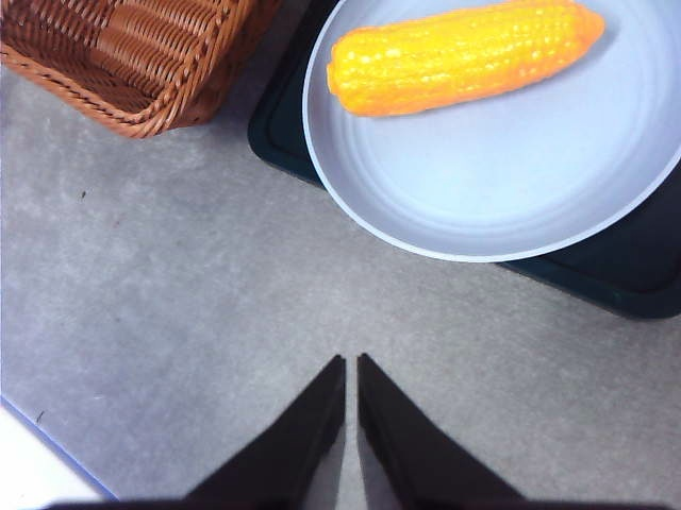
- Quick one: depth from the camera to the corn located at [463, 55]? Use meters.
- The corn located at [463, 55] sits about 0.237 m away.
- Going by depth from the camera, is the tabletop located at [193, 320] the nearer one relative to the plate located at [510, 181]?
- No.
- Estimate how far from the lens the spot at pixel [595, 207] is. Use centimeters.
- I'd estimate 22.3 cm.
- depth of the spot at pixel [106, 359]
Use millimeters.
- 319 mm or so.
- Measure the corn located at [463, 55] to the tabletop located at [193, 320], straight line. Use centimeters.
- Close to 22.0 cm.
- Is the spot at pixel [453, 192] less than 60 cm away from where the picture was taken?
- Yes.
